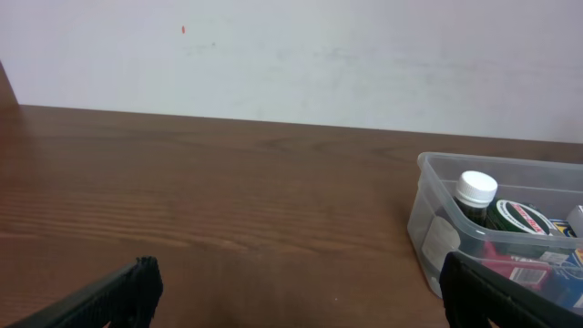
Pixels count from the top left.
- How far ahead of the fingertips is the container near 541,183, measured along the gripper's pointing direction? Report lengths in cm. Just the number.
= 21.8
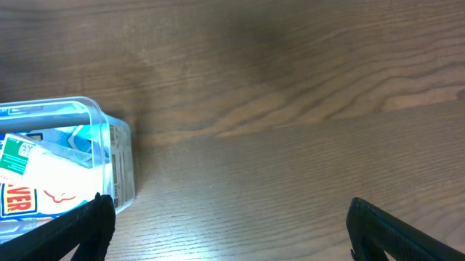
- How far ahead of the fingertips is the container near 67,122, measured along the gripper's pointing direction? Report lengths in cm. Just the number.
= 17.8
